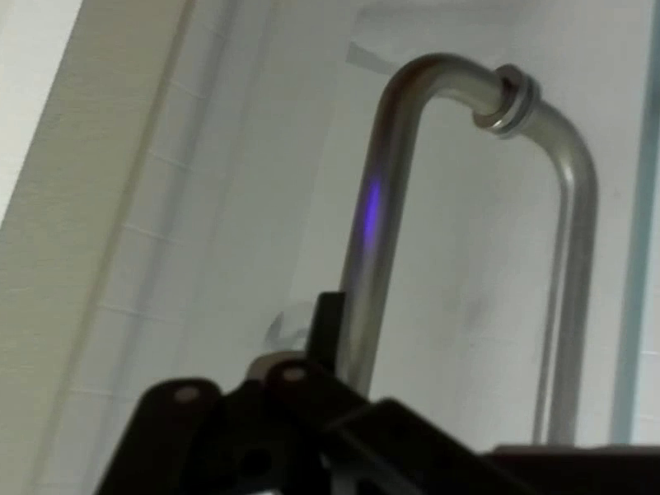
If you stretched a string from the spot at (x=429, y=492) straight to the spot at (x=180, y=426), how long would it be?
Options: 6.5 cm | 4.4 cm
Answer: 4.4 cm
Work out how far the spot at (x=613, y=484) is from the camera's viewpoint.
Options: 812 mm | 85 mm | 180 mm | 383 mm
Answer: 85 mm
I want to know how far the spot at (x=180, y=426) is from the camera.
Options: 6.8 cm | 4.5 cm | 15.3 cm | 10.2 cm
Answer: 10.2 cm
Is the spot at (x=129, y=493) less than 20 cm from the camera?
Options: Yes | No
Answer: Yes
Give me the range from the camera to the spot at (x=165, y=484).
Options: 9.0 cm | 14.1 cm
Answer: 9.0 cm
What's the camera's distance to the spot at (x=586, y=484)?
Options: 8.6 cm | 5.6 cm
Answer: 8.6 cm
